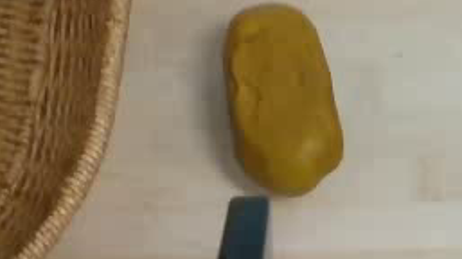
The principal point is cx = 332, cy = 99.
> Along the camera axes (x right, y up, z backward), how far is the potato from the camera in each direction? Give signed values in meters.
(-0.023, -0.001, -0.493)
